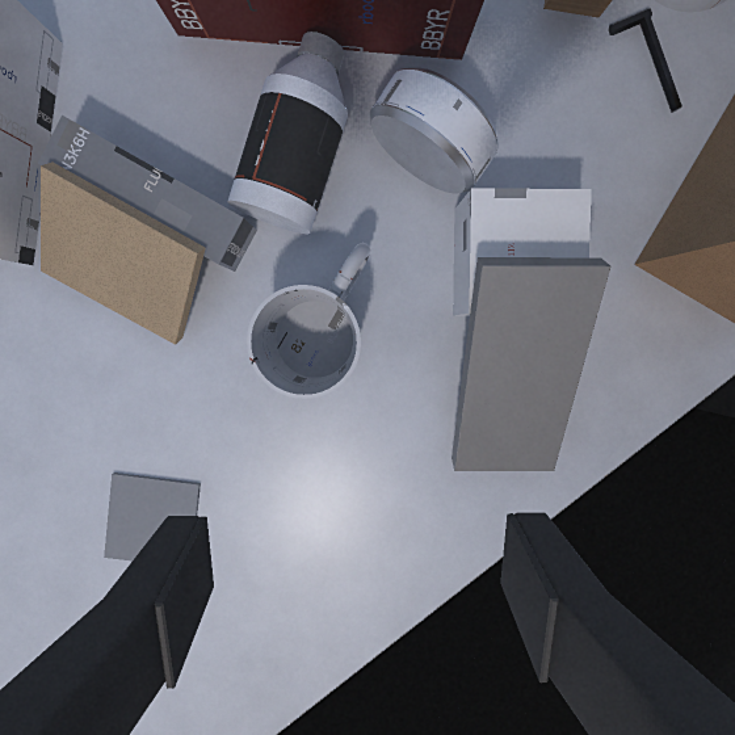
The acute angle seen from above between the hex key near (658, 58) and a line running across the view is 67°.
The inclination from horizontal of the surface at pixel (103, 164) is 0°.
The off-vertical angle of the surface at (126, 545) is 90°.
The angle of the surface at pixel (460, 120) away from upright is 73°.
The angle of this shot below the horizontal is 85°.
